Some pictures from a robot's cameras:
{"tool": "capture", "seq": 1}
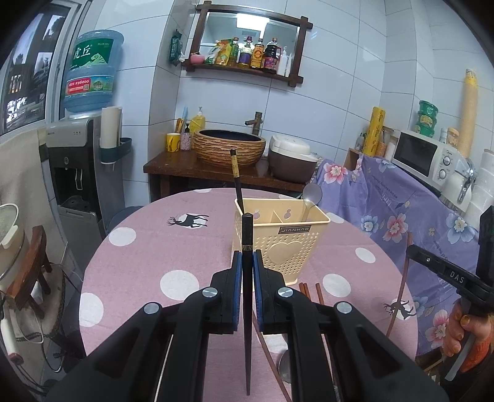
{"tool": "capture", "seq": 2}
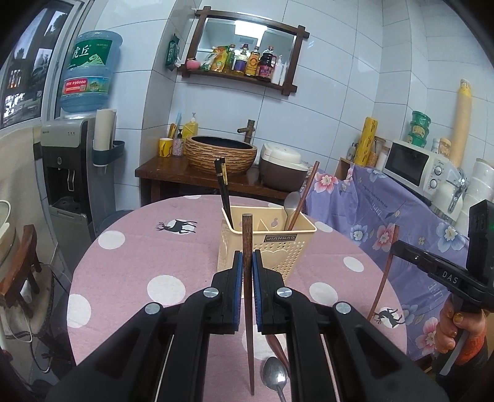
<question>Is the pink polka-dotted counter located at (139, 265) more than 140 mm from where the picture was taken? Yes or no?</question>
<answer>Yes.</answer>
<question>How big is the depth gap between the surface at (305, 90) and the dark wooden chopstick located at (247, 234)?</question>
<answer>The surface at (305, 90) sits 961 mm further back.</answer>
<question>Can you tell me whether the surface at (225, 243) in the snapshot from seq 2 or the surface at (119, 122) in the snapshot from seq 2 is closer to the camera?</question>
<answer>Pretty sure it's the surface at (225, 243) in the snapshot from seq 2.</answer>
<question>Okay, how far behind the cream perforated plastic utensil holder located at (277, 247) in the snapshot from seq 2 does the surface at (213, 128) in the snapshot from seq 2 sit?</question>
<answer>876 mm, approximately.</answer>
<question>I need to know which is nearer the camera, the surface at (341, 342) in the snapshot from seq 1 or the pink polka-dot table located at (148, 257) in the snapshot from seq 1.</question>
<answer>The surface at (341, 342) in the snapshot from seq 1, by the look of it.</answer>
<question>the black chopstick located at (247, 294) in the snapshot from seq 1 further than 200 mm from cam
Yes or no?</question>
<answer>No.</answer>
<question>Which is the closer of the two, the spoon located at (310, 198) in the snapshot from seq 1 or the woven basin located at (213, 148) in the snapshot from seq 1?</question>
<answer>It's the spoon.</answer>
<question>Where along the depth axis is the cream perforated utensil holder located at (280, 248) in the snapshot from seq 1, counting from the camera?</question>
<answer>Close to 272 mm.</answer>
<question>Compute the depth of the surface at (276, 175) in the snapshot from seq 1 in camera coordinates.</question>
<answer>Its depth is about 868 mm.</answer>
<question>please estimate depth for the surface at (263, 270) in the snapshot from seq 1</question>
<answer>It's about 94 mm away.</answer>
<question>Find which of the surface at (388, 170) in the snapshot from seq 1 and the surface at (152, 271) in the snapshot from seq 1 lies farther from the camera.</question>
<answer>Probably the surface at (388, 170) in the snapshot from seq 1.</answer>
